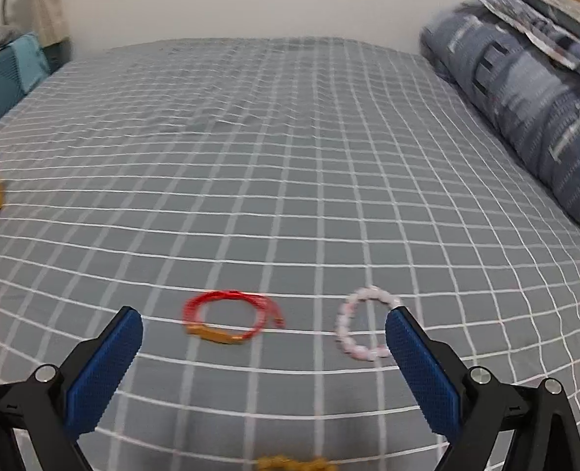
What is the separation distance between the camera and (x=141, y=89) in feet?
2.189

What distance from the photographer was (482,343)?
23.4 cm

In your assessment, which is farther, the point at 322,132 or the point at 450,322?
the point at 322,132

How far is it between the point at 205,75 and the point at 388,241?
680 millimetres

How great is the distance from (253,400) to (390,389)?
10.7 centimetres

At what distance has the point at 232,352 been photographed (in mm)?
224

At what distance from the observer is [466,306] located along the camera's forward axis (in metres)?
0.265

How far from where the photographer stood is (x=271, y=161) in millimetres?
442

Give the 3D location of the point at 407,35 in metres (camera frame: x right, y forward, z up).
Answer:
(0.442, 0.856, 0.715)

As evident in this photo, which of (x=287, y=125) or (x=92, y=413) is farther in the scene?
(x=287, y=125)

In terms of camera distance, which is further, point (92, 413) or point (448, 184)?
point (448, 184)

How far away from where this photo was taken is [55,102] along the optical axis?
2.066 ft

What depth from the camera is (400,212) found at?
0.369m

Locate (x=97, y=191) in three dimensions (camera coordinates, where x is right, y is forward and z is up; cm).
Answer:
(-27.6, 36.7, 6.3)

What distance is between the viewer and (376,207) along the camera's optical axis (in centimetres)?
37.4

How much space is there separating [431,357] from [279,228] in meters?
0.264

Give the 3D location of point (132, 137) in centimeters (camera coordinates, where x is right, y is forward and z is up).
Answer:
(-29.3, 49.1, 18.4)

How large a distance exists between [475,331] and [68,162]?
64.6 cm

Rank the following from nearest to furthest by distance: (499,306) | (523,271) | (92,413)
(92,413), (499,306), (523,271)

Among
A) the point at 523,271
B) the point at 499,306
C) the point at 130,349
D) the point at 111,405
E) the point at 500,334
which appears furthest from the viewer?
the point at 523,271

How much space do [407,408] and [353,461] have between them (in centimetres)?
6.0

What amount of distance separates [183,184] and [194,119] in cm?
22.6

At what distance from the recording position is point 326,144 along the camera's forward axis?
49.6 cm
